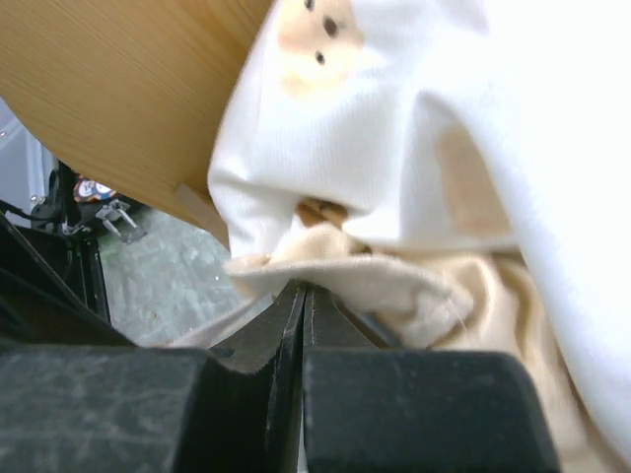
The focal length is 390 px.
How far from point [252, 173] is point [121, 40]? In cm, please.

7.5 centimetres

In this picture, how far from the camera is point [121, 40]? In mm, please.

147 millimetres

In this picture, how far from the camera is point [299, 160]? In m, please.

0.124 metres

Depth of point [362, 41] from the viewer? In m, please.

0.103 metres

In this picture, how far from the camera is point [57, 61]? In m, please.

0.139 metres

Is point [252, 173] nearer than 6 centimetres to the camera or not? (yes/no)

no

